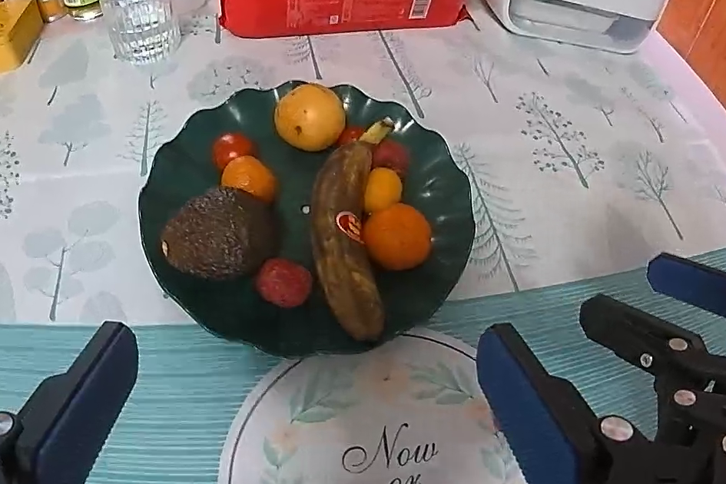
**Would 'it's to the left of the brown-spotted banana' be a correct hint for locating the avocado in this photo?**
yes

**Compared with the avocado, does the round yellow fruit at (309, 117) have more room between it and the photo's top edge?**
no

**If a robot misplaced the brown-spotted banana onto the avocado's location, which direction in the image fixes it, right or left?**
right

